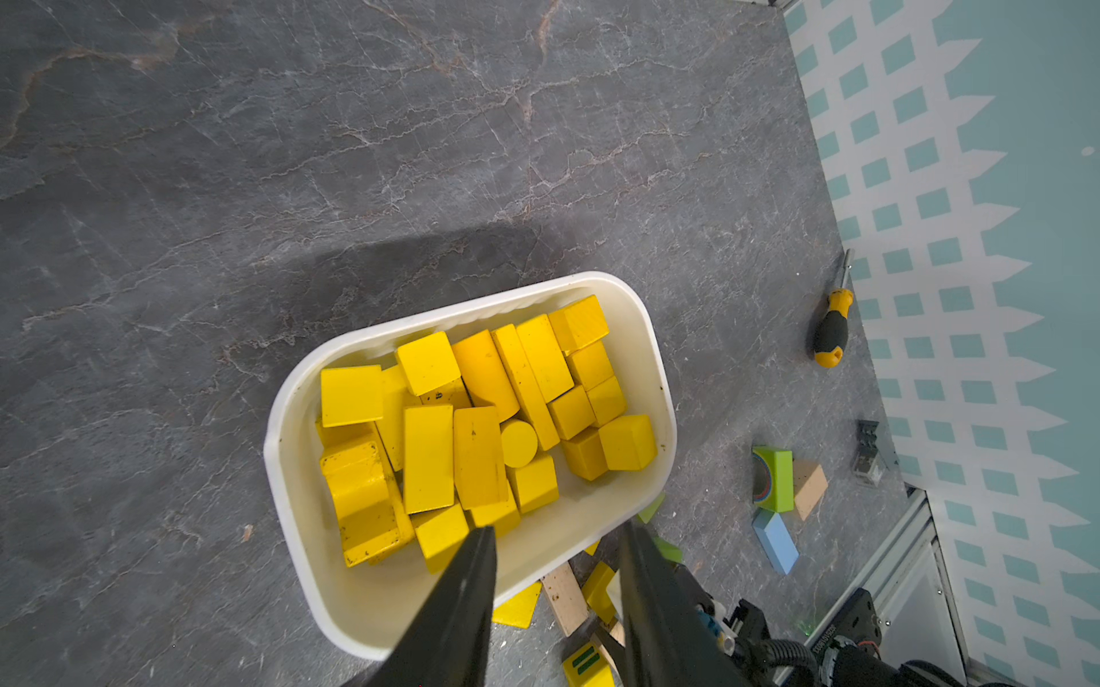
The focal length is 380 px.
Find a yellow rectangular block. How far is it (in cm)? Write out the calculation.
Pixel: (429, 421)
Edges: (405, 460), (453, 460)
Apparent size = 453 - 405 = 48 px
Actual size ~ 2.9 cm
Depth = focal length * actual size / apparent size = 380 * 2.9 / 48 = 23.0 cm
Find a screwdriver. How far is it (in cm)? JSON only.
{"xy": [831, 337], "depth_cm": 47.7}
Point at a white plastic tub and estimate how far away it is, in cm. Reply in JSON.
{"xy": [364, 599], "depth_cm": 21.6}
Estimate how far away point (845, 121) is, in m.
0.541
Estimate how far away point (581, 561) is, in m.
0.318
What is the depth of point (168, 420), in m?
0.212
